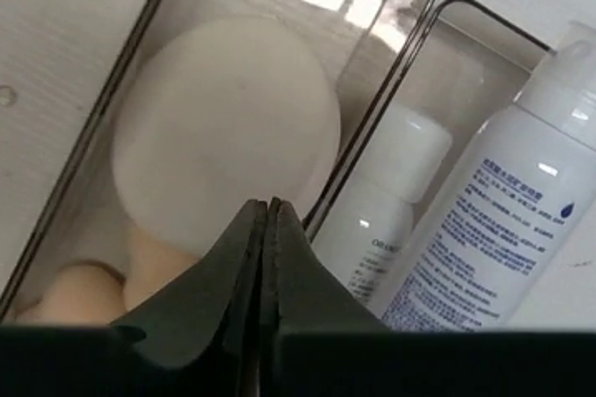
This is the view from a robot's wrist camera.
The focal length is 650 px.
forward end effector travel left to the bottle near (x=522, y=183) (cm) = 3.5
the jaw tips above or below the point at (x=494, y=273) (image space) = above
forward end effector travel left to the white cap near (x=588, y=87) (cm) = 5.6
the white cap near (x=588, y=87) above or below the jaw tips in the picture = above
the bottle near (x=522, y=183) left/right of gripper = right
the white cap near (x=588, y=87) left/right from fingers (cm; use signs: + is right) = 9.5
